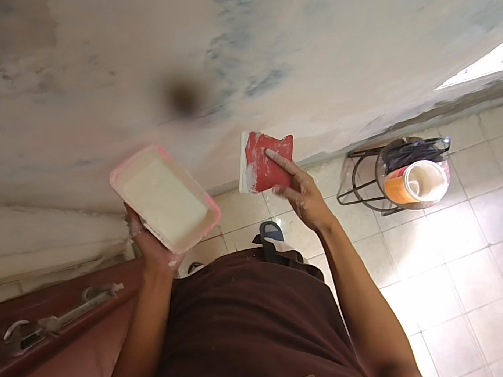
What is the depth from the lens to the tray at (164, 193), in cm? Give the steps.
Edges: (129, 157), (202, 239)
Physical span across the view ~ 20.0 cm
Span in pixels = sqrt((202 - 129)**2 + (239 - 157)**2) = 110 px
Focal length ~ 260 px
Distance from the camera = focal length * physical span / span in pixels = 260 * 20.0 / 110 = 47.3 cm
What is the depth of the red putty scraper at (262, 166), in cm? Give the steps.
Edges: (256, 131), (256, 193)
Physical span across the view ~ 12.3 cm
Span in pixels = 193 - 131 = 62 px
Distance from the camera = focal length * physical span / span in pixels = 260 * 12.3 / 62 = 51.6 cm
